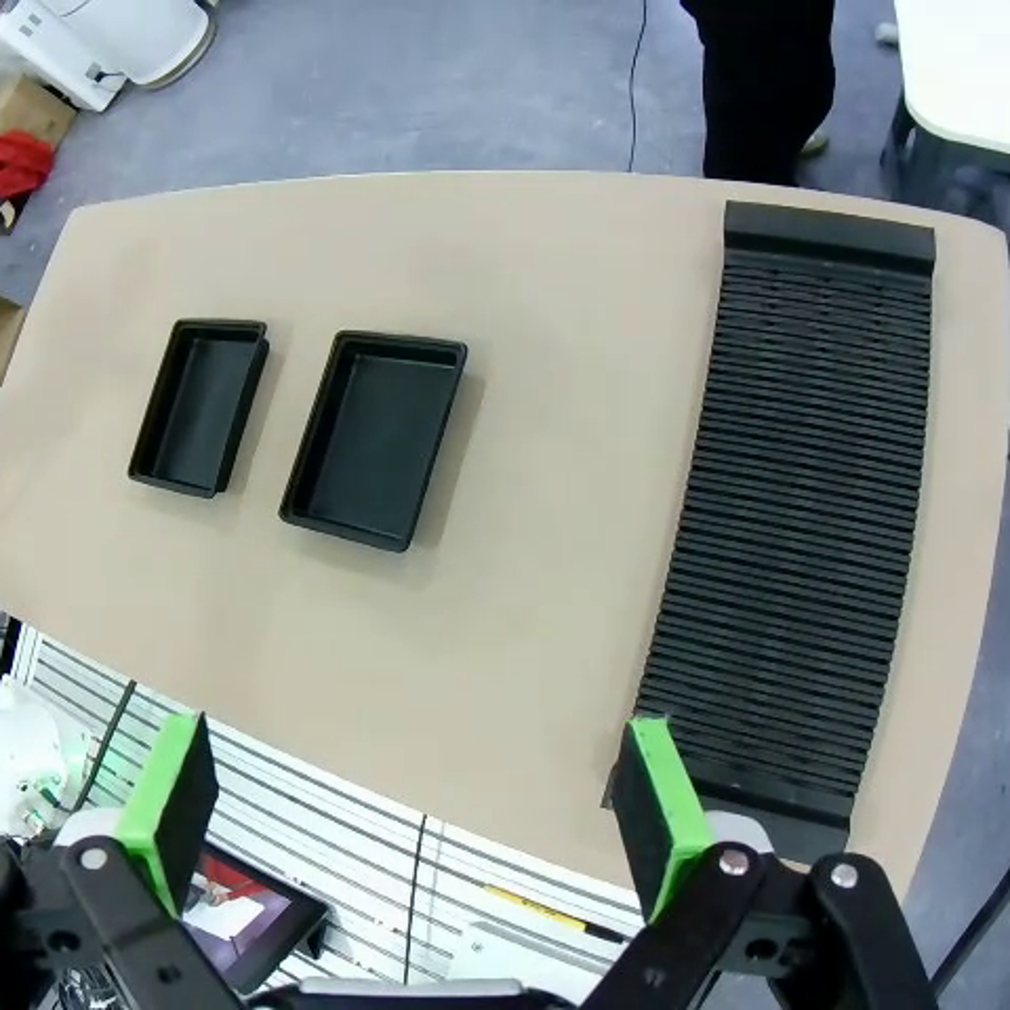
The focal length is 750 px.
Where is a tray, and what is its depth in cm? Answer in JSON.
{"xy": [205, 388], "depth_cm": 80.4}
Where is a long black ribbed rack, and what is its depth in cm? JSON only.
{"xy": [771, 653], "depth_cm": 48.5}
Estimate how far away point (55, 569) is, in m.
0.863
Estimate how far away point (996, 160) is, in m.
0.886
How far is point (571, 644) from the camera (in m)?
0.576
